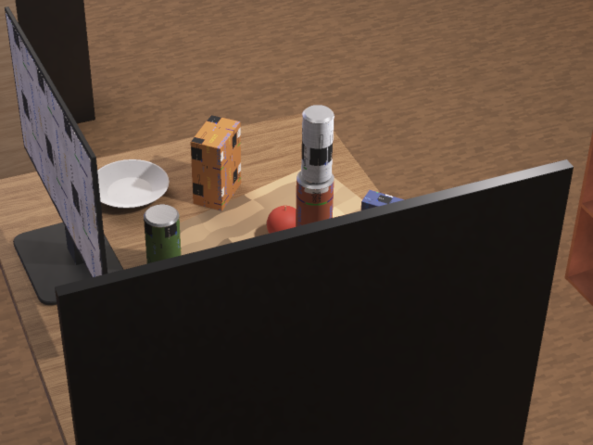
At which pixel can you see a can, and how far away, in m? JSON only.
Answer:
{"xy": [317, 144], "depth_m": 2.232}

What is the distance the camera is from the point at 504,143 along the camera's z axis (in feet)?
13.383

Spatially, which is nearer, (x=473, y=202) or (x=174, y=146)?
(x=473, y=202)

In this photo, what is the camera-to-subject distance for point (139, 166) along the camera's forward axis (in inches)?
107.91

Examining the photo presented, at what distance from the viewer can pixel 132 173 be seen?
2736 millimetres

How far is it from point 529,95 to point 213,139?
1.954 metres

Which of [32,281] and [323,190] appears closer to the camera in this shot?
[323,190]

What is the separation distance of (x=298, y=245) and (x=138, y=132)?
90.89 inches

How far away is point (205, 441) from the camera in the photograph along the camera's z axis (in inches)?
80.17

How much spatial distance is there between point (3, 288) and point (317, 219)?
146.2 cm

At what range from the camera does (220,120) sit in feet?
8.632

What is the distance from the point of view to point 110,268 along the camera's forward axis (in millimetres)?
2500

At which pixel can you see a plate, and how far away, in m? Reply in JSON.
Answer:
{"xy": [132, 183], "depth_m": 2.718}

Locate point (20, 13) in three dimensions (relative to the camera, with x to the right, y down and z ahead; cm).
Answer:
(-79.8, -60.5, 381.7)

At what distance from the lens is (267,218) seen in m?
2.640

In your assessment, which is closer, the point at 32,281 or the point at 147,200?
the point at 32,281

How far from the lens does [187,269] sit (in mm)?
1807

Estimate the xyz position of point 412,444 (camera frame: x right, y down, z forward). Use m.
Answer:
(0.198, 0.379, 2.250)

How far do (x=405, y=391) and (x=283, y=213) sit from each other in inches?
20.83
